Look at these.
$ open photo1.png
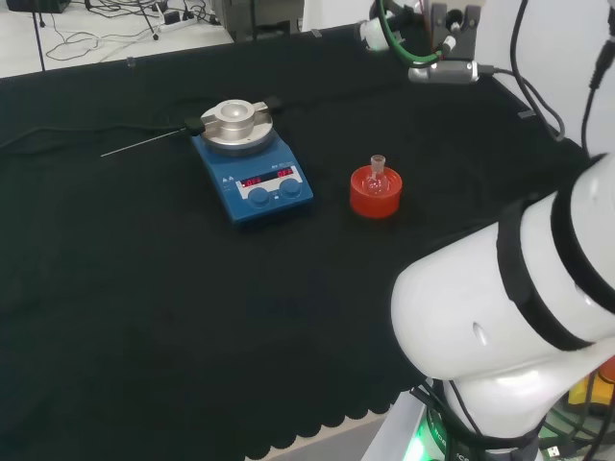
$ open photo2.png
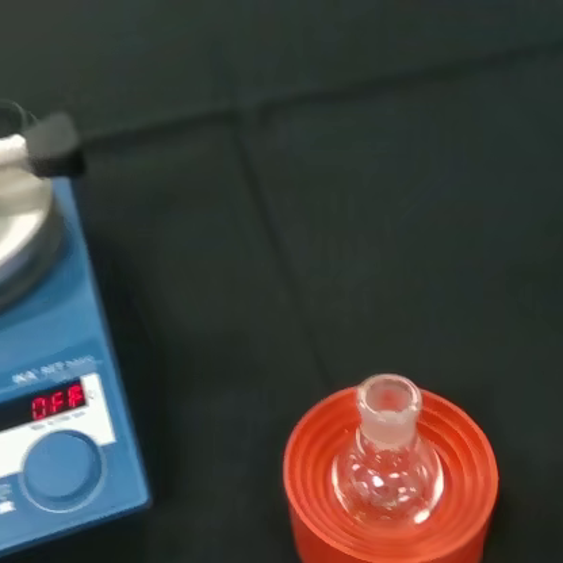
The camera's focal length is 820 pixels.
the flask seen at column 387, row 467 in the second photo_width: 1.5 inches.
